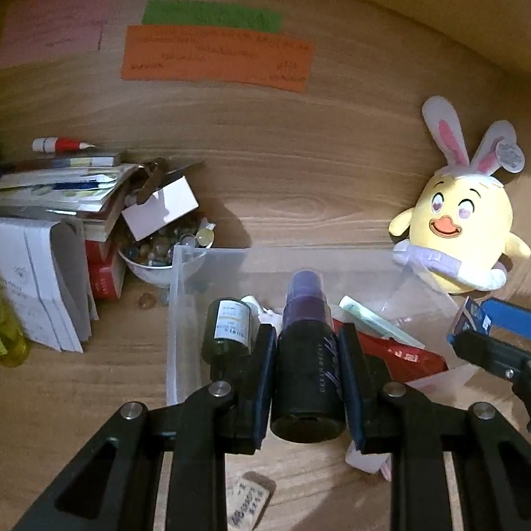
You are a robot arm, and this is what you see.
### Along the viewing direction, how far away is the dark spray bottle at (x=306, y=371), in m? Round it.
I'd say 0.09 metres.

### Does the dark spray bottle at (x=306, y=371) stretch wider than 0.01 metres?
Yes

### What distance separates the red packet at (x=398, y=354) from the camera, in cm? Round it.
Somewhere near 23 centimetres.

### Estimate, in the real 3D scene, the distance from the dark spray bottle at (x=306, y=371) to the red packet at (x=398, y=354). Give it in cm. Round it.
Approximately 16 centimetres.

